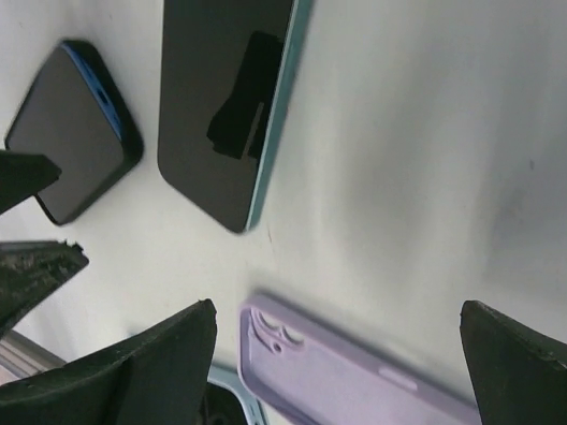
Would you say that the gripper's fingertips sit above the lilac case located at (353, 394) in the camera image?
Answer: Yes.
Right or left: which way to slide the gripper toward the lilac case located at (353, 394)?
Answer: Right, I think.
